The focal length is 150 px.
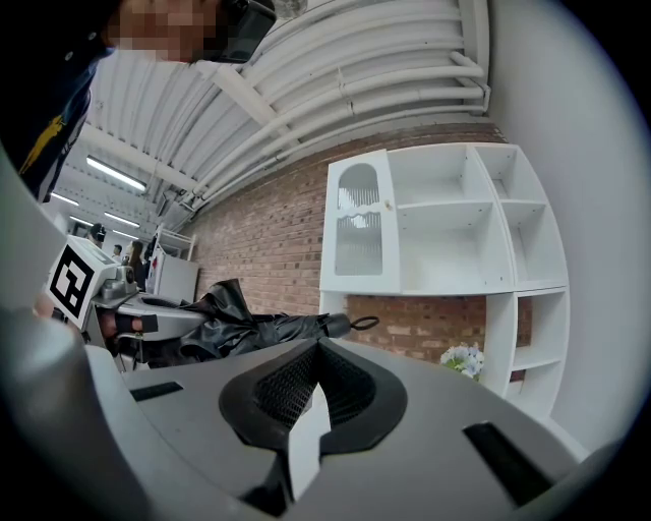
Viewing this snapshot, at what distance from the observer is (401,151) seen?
0.570 m

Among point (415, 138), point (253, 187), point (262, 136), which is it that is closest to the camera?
point (415, 138)

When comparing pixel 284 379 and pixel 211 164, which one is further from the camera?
pixel 211 164

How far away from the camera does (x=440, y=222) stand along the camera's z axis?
1.854ft

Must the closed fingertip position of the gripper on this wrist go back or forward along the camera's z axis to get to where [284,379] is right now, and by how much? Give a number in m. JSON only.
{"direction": "back", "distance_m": 0.042}

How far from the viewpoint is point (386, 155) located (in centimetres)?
58.5

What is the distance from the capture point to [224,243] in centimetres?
165.0

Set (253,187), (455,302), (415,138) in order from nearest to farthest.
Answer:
(455,302) → (415,138) → (253,187)

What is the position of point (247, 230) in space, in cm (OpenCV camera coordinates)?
(-76.2, -32.1, 146.6)

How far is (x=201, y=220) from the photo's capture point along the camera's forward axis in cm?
230.2

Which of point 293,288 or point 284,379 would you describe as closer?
point 284,379

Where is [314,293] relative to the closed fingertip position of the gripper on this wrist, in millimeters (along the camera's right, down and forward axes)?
(-40, 148, 851)

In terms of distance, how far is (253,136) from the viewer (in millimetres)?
1065

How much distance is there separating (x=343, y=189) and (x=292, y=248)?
2.014 feet

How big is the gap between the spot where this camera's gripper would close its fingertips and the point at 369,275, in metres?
0.445

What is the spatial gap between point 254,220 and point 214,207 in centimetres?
137.8

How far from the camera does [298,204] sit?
120.6 cm

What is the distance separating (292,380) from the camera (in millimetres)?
70

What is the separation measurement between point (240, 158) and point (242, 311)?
6.094ft

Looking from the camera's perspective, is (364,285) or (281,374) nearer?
(281,374)

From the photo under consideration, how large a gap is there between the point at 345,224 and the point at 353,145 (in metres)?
0.985

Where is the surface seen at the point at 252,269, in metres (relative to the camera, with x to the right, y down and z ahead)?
(-0.614, 0.065, 1.290)

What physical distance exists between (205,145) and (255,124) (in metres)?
0.772

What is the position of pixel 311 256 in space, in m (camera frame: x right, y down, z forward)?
(-0.071, -0.033, 1.031)

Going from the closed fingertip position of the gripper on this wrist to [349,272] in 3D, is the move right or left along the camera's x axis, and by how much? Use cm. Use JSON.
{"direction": "right", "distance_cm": 10.6}

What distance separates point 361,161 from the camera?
2.092ft

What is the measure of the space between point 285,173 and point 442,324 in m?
1.731
